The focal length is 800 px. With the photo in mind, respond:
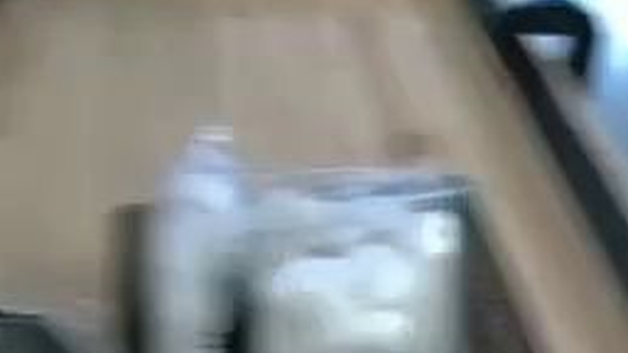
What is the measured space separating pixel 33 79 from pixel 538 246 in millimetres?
313

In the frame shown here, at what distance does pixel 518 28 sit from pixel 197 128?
0.728 feet

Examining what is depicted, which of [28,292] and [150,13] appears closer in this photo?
[28,292]

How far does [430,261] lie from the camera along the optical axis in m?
0.32

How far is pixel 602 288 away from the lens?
0.39m

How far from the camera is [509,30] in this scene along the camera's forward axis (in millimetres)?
531

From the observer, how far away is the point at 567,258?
40.2 cm

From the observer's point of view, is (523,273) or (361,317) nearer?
(361,317)

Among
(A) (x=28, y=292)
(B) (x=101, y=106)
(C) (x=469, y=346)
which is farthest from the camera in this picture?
(B) (x=101, y=106)

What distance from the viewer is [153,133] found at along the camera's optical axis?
0.46 meters

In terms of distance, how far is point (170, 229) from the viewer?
28.8cm

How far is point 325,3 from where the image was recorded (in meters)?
0.58

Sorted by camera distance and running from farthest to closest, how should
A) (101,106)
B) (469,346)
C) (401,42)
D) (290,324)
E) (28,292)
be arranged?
(401,42), (101,106), (28,292), (469,346), (290,324)

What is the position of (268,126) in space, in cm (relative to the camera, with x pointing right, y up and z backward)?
(-2.6, 2.8, -47.5)

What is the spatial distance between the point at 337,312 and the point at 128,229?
9.4 centimetres

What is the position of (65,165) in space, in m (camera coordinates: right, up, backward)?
(-0.133, 0.005, -0.440)

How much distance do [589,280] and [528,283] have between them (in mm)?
32

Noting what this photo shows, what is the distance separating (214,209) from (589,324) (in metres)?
0.19

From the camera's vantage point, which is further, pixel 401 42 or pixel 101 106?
pixel 401 42

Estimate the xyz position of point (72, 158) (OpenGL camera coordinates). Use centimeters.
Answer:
(-13.0, 0.9, -44.4)

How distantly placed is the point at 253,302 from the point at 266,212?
3.8cm

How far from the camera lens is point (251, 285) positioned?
306 millimetres

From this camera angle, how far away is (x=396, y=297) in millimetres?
308
